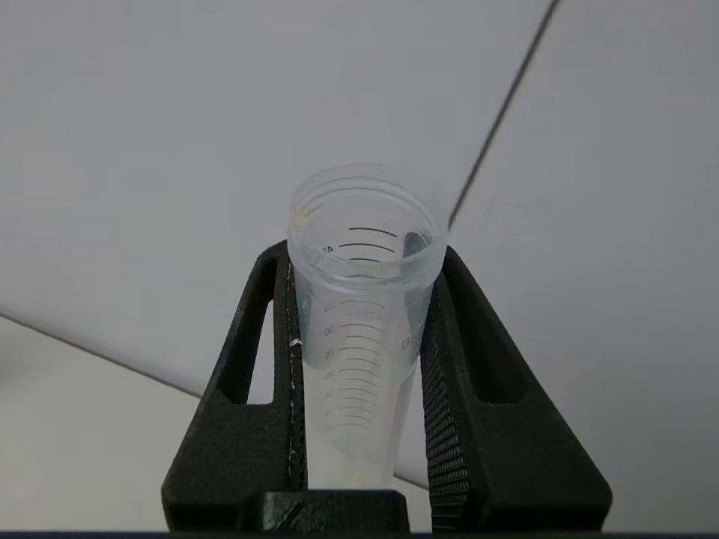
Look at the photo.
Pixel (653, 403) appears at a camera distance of 38.1 cm.
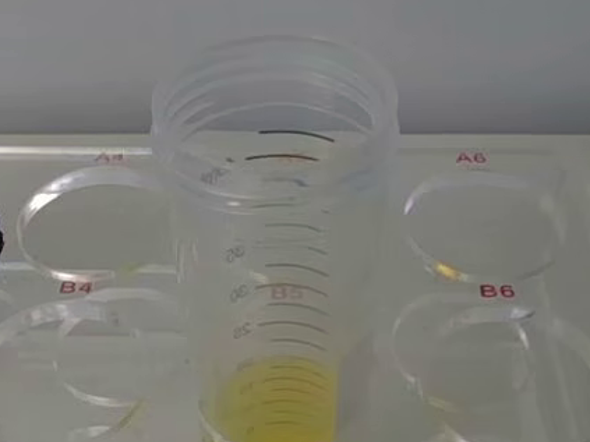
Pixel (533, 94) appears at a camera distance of 30.9 cm.
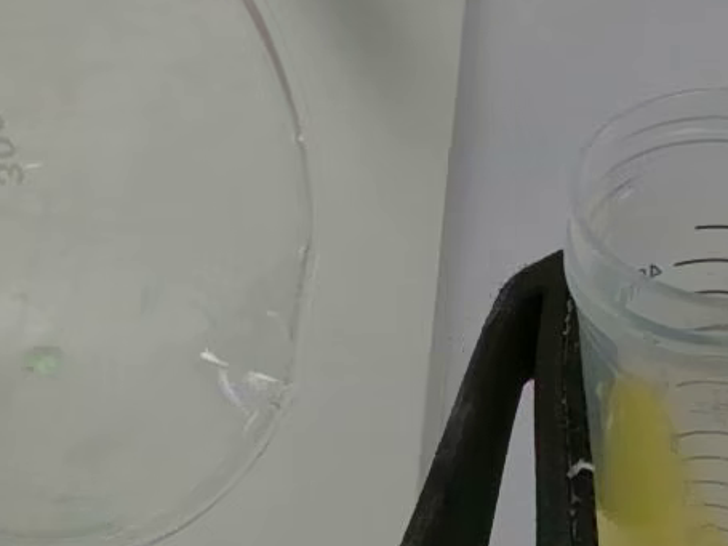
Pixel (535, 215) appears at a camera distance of 40.7 cm.
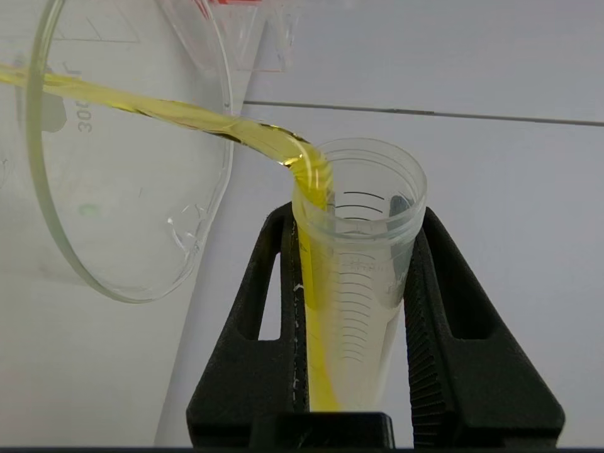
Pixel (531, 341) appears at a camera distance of 31.7 cm.
